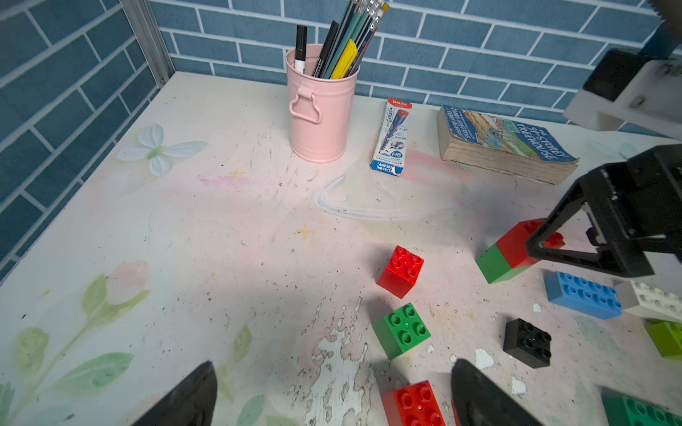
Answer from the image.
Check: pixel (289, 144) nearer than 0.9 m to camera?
Yes
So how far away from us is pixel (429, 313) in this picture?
It's 265 mm away.
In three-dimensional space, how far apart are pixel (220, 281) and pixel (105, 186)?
They're about 217 mm apart.
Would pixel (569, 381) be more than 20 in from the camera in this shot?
No
